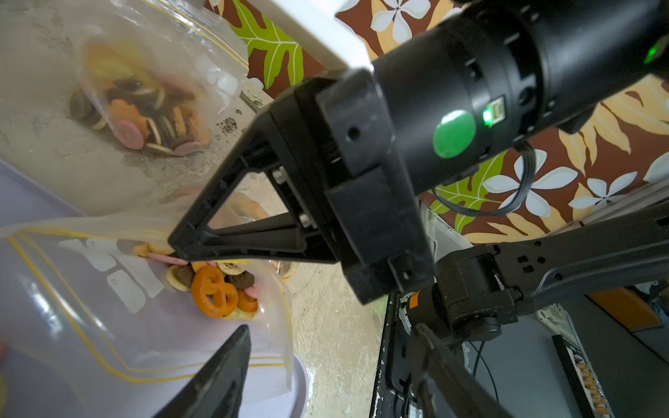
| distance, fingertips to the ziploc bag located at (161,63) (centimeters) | 29.8 |
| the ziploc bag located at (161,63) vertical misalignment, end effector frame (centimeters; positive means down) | -10.3 |
